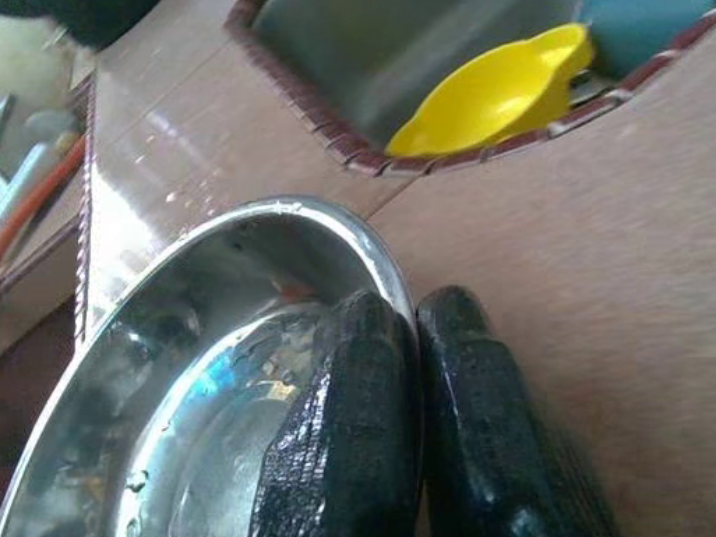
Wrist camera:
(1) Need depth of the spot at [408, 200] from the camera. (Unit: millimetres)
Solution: Approximately 183 millimetres
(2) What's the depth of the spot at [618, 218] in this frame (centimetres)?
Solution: Approximately 13.1 centimetres
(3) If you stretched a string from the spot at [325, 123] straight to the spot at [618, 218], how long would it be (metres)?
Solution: Approximately 0.157 metres
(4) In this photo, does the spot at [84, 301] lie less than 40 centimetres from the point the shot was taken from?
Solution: Yep
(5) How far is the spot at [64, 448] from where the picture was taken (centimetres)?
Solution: Approximately 17.5 centimetres
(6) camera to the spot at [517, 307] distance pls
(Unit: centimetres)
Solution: Approximately 13.4 centimetres
